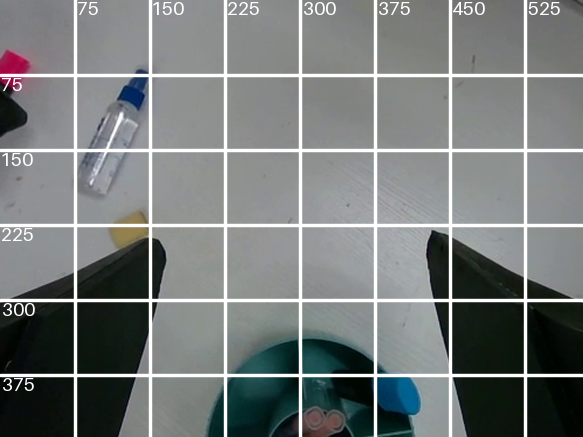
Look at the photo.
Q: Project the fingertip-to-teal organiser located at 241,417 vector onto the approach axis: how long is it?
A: 1.9 cm
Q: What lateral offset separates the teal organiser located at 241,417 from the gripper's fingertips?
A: left by 5.4 cm
